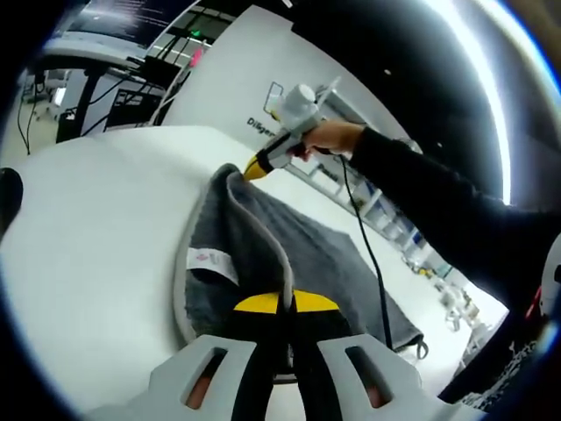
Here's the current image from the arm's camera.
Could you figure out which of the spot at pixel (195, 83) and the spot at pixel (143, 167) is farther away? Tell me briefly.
The spot at pixel (195, 83), by depth.
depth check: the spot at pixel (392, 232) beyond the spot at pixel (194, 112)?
yes
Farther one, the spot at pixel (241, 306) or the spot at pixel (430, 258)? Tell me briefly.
I'd go with the spot at pixel (430, 258).
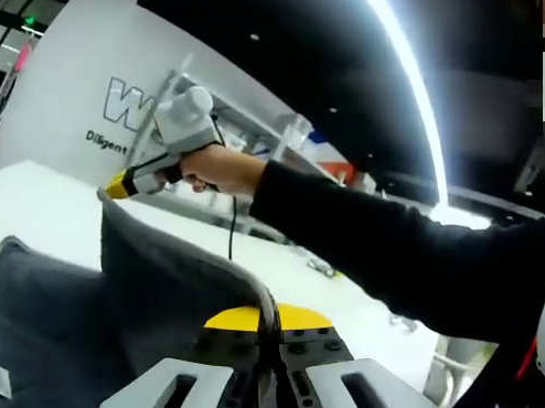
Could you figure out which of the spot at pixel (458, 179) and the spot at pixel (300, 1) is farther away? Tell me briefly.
The spot at pixel (458, 179), by depth.
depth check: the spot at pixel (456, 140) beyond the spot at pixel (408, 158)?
no
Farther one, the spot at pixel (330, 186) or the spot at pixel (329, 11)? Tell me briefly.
I'd go with the spot at pixel (329, 11).
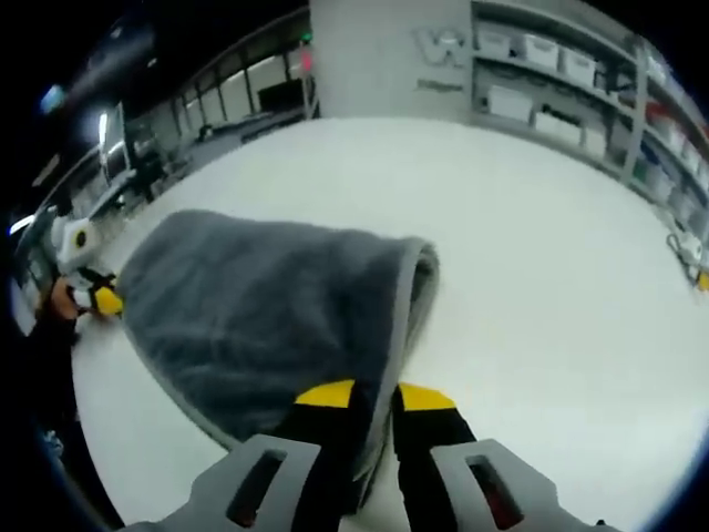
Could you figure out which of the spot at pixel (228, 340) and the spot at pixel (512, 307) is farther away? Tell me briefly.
The spot at pixel (512, 307), by depth.
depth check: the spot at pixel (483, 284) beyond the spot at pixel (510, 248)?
no
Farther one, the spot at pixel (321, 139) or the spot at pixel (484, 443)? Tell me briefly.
I'd go with the spot at pixel (321, 139).
